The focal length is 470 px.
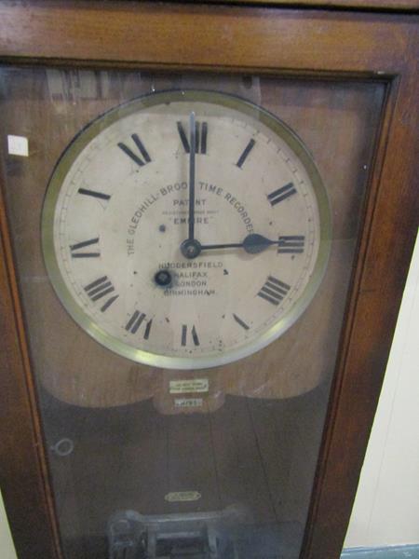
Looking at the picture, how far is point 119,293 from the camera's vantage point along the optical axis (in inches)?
26.0

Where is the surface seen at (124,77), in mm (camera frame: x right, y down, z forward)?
(-99, -234, 542)

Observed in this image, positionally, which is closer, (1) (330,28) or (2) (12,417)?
(1) (330,28)

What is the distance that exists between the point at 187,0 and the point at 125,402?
1.85 ft

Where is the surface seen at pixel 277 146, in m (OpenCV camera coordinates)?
(0.09, -0.17, 0.61)

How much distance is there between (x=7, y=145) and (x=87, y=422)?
445mm

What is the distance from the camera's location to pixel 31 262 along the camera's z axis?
2.04ft

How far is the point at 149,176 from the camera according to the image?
0.60 m

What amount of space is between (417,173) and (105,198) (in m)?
0.38

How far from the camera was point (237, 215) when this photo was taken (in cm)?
63

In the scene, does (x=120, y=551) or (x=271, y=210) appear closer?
(x=271, y=210)

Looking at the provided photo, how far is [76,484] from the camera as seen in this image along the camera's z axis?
79 cm

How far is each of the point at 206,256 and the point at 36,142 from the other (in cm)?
26

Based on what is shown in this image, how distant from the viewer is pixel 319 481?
2.35 ft

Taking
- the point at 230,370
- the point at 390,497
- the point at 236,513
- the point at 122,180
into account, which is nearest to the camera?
the point at 122,180

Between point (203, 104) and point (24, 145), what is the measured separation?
0.73 ft

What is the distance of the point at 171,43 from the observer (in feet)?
1.57

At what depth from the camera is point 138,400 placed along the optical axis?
749 millimetres

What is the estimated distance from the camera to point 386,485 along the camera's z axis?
3.58ft

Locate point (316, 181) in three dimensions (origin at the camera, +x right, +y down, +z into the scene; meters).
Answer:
(0.14, -0.13, 0.63)

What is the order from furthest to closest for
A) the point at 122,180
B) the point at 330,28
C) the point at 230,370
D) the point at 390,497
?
the point at 390,497 → the point at 230,370 → the point at 122,180 → the point at 330,28

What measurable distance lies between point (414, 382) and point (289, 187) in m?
0.57

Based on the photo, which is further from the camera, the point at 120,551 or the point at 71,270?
the point at 120,551
